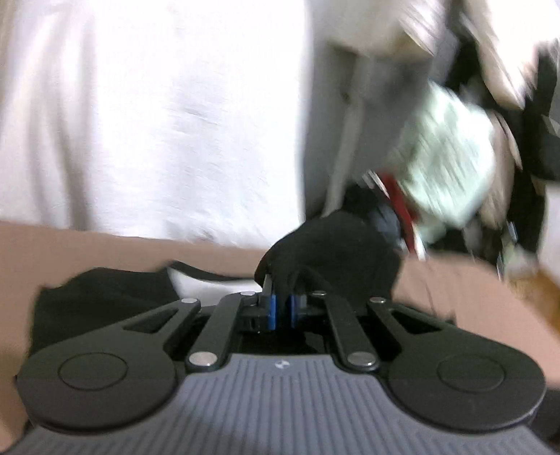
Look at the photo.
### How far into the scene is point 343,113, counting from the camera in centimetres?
76.6

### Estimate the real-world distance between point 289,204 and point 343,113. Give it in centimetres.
38.1

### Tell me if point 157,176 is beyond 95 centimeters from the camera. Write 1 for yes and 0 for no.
0

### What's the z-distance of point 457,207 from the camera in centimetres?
85.6

